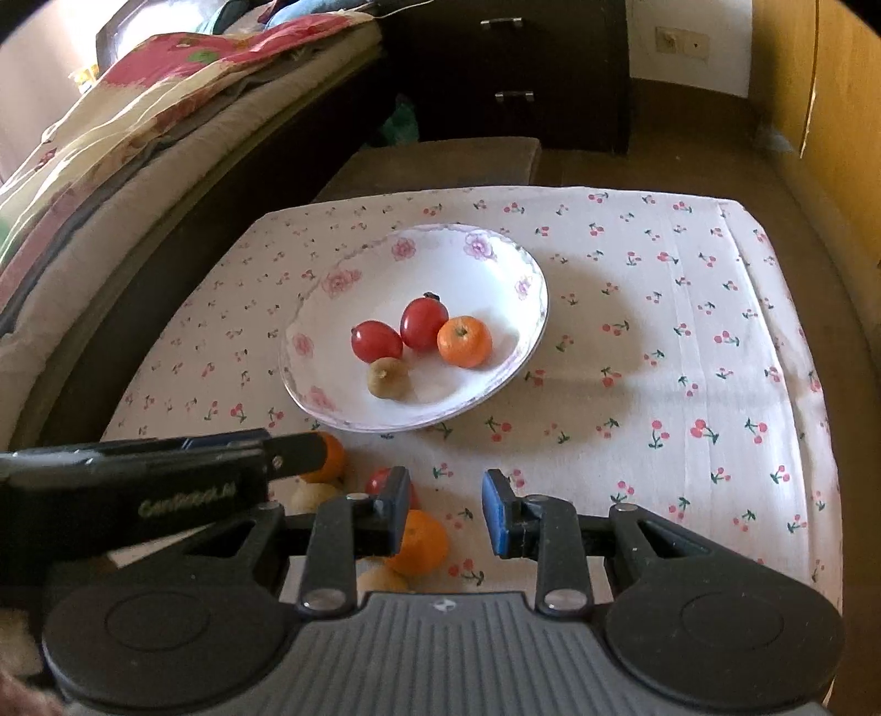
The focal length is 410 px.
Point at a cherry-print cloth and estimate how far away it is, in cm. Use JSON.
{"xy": [668, 389], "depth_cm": 22.8}
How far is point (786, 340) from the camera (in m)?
0.217
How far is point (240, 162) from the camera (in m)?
0.486
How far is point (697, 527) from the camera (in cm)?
17.9
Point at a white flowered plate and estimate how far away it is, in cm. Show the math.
Location: (484, 277)
Opposite edges: (285, 381), (542, 275)
Span in pixels = sqrt((542 - 285)^2 + (381 - 275)^2) = 278 px
Actual span ≈ 18.3 cm
Depth = focal length * actual span / span in pixels = 410 * 18.3 / 278 = 27.0 cm
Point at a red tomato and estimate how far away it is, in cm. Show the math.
Location: (427, 314)
Opposite edges: (412, 349), (434, 294)
Span in pixels = sqrt((434 - 412)^2 + (349 - 294)^2) = 59 px
Actual span ≈ 3.9 cm
Depth = focal length * actual span / span in pixels = 410 * 3.9 / 59 = 27.1 cm
